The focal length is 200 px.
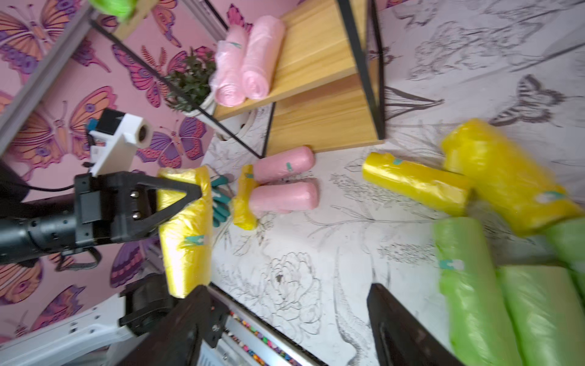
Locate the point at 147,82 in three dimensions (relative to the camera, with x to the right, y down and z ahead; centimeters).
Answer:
(-42.3, -27.3, 62.4)

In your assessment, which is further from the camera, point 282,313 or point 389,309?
point 282,313

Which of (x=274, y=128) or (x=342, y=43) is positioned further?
(x=274, y=128)

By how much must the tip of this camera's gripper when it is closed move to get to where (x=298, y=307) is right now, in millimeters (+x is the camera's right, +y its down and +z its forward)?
(19, 156, 261)

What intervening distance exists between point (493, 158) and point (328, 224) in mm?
240

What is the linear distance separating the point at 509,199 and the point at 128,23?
0.490 m

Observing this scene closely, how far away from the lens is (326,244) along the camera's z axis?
37.0 centimetres

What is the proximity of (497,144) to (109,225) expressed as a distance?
44.0 cm

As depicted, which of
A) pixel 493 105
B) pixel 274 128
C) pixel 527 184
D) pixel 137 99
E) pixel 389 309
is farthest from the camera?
pixel 137 99

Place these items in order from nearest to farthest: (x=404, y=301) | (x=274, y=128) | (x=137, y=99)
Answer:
(x=404, y=301) → (x=274, y=128) → (x=137, y=99)

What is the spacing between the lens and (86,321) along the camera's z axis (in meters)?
0.330

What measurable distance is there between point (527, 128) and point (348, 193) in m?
0.255

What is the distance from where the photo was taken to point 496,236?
0.257 m

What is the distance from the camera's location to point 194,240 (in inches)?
9.32

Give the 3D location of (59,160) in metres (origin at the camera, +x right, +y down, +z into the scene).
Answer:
(-0.550, -0.041, 0.496)

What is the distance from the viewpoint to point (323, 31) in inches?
12.24

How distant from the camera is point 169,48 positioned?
26.14 inches

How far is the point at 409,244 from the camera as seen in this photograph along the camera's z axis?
0.996ft

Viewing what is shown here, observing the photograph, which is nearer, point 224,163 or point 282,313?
point 282,313

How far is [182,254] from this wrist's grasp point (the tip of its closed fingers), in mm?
185

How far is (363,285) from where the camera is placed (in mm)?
316

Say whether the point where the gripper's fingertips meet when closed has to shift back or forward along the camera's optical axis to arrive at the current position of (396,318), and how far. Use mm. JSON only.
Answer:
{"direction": "back", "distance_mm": 22}

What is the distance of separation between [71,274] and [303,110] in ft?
2.347

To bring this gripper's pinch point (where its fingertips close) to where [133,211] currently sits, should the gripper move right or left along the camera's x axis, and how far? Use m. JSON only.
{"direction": "left", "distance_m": 0.160}

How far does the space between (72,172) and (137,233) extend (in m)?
0.495

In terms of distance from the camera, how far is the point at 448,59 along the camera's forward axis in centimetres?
37.6

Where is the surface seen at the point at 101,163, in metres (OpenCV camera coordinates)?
(-0.201, -0.016, 0.222)
